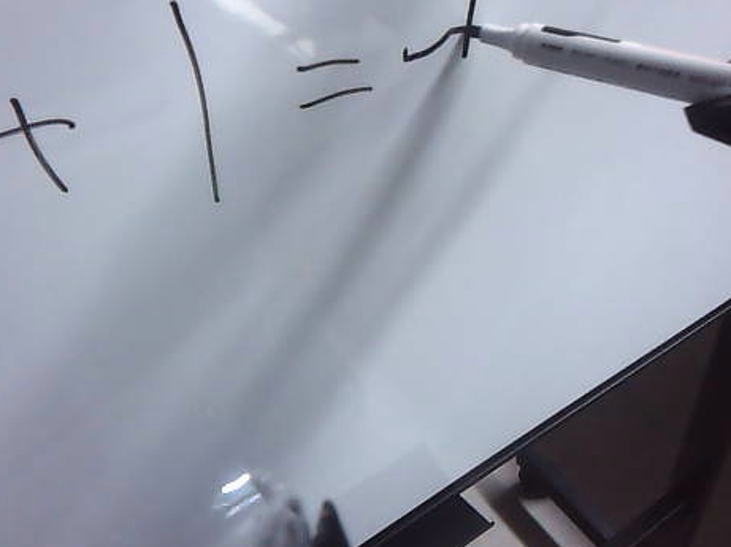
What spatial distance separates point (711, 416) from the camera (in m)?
0.748

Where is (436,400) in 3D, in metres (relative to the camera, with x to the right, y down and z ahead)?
(0.041, 0.072, 0.413)

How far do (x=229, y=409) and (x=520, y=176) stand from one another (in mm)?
173

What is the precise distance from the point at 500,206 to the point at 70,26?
0.698ft

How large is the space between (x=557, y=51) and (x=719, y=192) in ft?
0.885

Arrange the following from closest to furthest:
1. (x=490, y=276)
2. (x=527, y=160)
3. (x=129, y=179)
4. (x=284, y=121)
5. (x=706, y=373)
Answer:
(x=129, y=179) < (x=284, y=121) < (x=527, y=160) < (x=490, y=276) < (x=706, y=373)

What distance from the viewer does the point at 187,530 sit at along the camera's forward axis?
0.349 meters

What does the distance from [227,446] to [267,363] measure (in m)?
0.046

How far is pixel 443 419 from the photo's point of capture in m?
0.427

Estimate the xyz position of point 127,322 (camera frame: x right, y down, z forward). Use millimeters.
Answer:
(-86, 18, 264)

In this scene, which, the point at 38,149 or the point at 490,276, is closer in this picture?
the point at 38,149

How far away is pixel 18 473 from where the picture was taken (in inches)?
10.78

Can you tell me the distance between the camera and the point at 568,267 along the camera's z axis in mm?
413

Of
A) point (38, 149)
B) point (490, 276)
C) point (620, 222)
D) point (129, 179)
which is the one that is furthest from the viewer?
point (620, 222)

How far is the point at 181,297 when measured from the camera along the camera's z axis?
0.271 m

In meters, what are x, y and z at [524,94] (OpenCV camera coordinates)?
(0.070, -0.079, 0.314)

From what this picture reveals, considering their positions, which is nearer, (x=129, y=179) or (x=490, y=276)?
(x=129, y=179)

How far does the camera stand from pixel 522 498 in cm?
121.4

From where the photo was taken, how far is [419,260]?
337 mm

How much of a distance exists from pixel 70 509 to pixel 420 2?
24.2 cm

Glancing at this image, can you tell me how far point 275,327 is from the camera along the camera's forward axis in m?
0.308

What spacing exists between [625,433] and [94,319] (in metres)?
1.182

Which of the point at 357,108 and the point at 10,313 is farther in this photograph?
the point at 357,108
